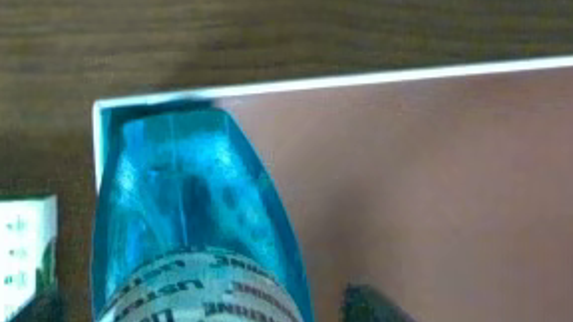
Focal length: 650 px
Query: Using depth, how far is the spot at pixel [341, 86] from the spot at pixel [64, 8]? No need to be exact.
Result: ~11 centimetres
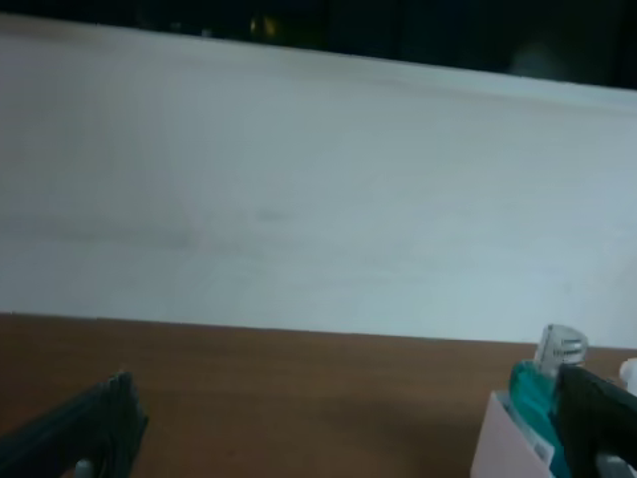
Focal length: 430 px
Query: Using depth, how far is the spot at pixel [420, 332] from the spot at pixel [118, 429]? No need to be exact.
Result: ~60 centimetres
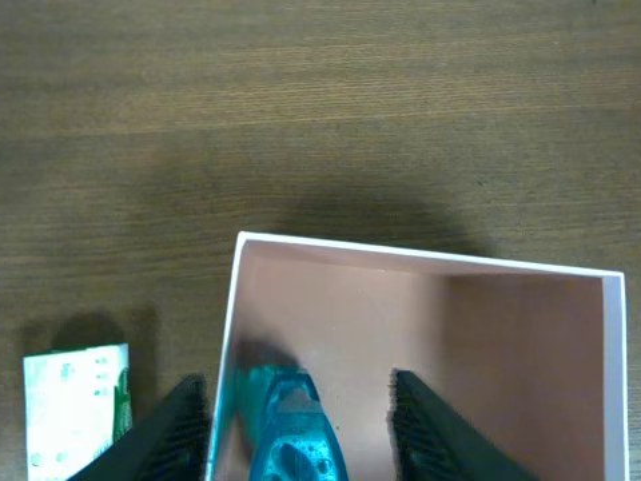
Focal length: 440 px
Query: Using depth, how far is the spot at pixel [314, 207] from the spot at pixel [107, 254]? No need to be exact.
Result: ~14 centimetres
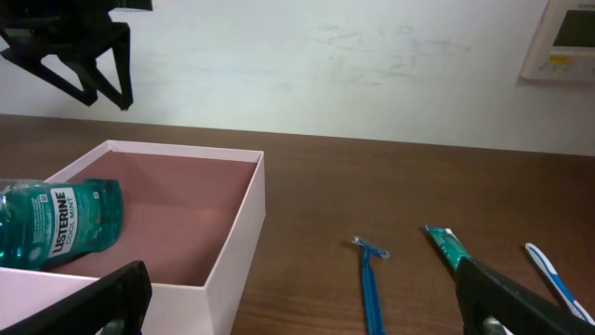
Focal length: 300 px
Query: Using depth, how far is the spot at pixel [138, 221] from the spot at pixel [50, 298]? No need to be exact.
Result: ~18 centimetres
